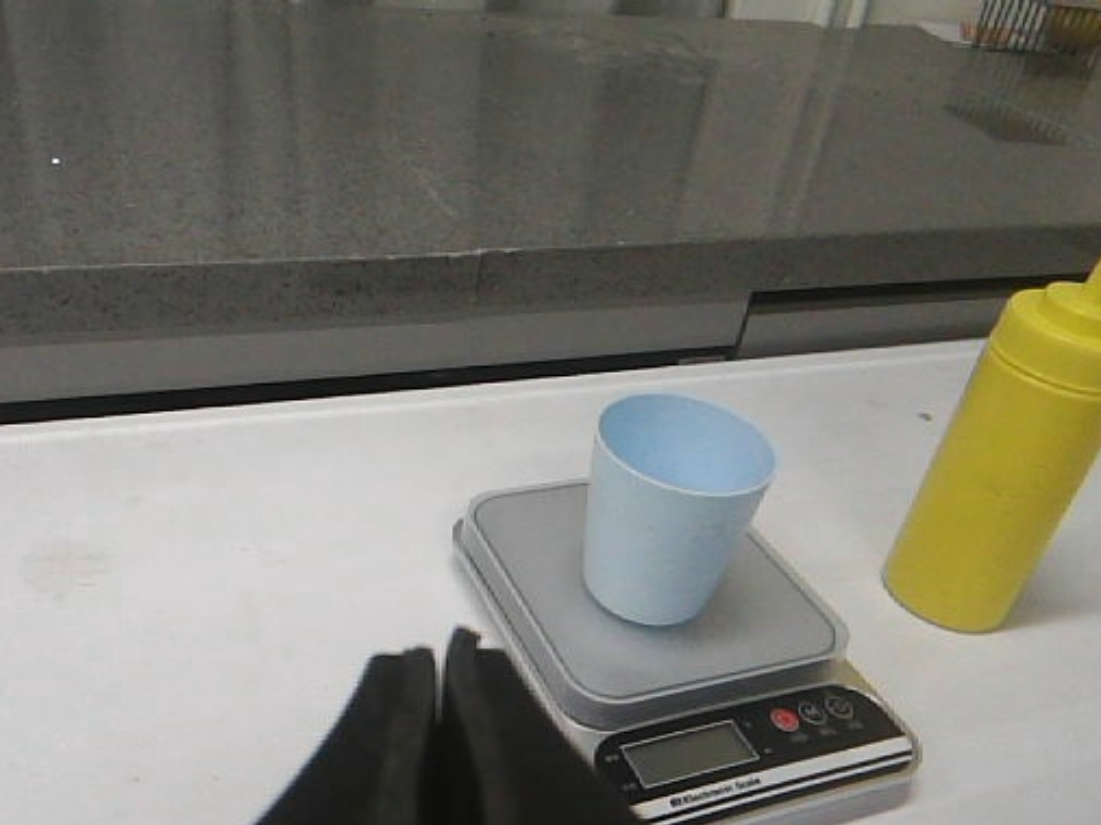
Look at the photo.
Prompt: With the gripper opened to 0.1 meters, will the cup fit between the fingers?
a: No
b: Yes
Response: b

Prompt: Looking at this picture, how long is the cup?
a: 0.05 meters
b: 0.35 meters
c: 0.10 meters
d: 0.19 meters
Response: c

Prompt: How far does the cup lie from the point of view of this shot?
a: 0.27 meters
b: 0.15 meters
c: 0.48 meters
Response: c

